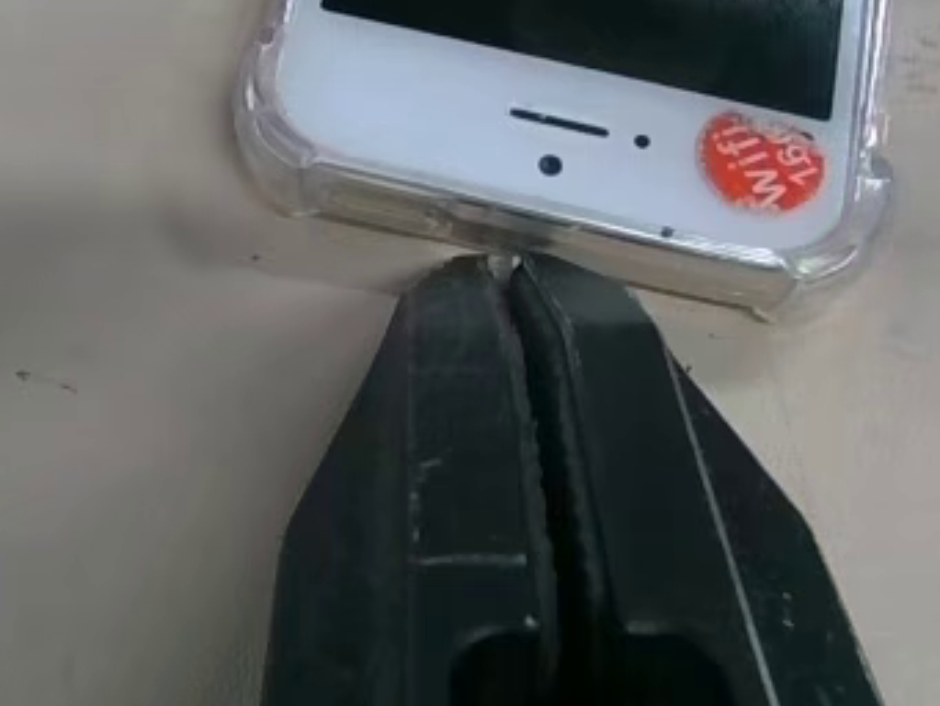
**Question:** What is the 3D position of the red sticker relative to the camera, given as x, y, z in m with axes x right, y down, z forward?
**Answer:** (0.034, -0.008, 0.104)

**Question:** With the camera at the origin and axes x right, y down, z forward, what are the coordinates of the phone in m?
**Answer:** (0.018, -0.024, 0.110)

